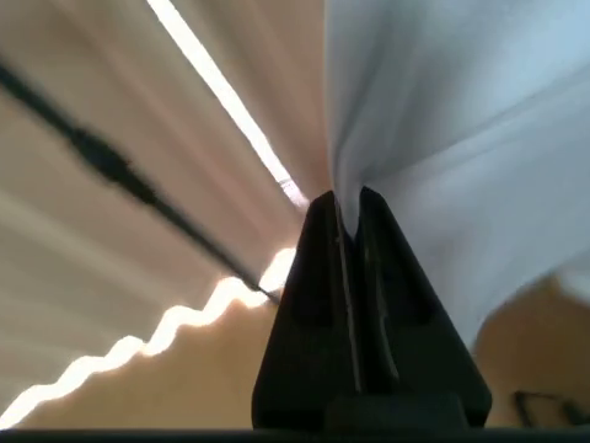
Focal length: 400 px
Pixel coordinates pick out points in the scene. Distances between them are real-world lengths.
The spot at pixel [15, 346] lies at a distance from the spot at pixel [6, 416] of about 15.8 in.
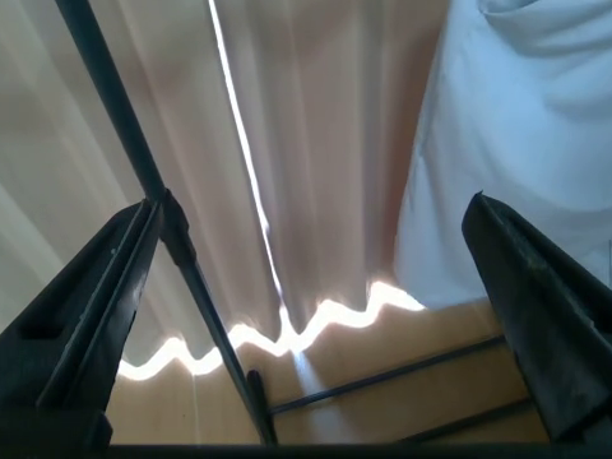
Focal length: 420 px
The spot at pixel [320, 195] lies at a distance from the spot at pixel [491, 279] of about 26.5 in.
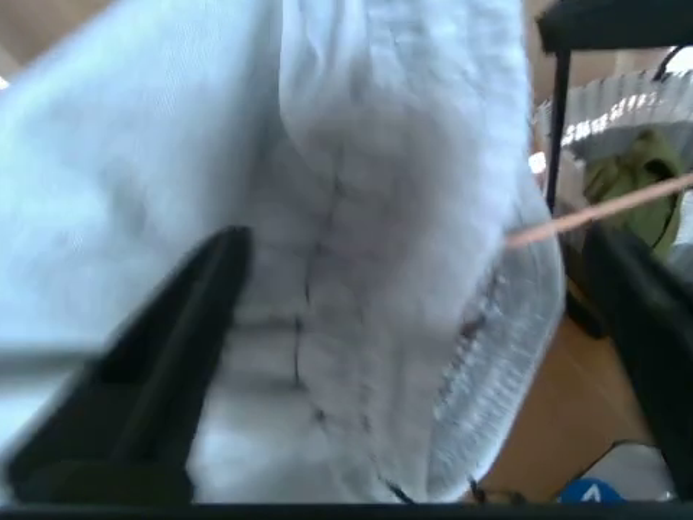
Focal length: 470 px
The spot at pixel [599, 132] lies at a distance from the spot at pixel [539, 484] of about 29.4 in.
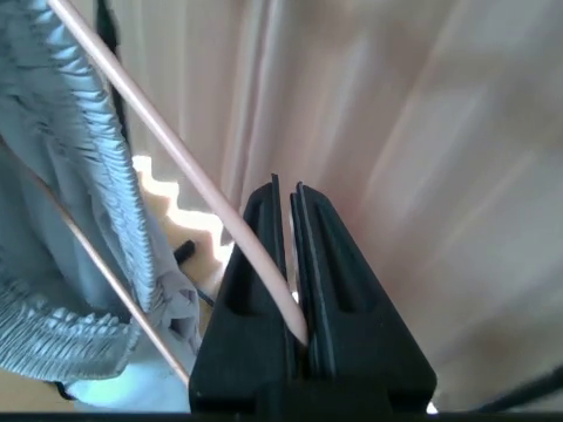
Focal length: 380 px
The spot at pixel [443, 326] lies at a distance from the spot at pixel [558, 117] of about 22.4 in.
